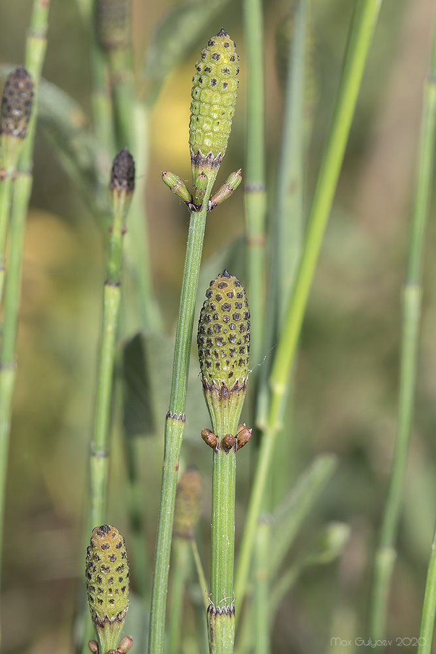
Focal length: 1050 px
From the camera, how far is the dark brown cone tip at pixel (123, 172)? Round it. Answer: 5 inches
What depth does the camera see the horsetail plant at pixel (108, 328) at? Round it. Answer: 5 inches
